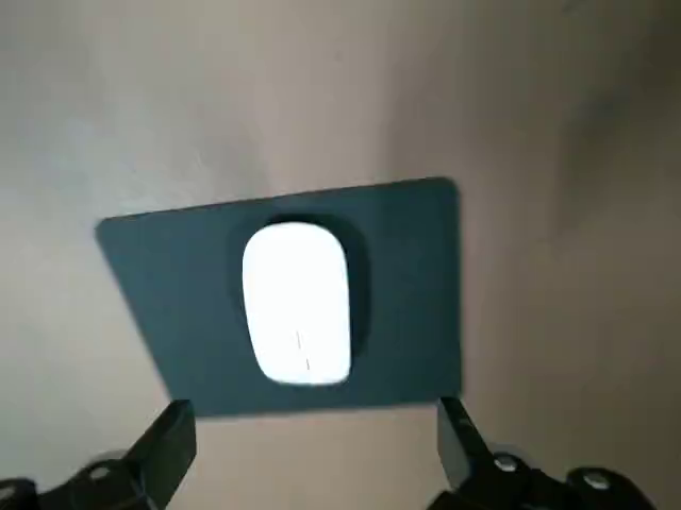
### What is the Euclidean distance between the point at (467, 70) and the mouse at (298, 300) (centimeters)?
About 14.9 centimeters.

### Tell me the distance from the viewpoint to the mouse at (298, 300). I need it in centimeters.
About 23.9 centimeters.

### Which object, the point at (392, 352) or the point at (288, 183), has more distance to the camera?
The point at (392, 352).

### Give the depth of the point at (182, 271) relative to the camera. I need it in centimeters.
About 25.5 centimeters.

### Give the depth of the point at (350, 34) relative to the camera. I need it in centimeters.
About 19.2 centimeters.

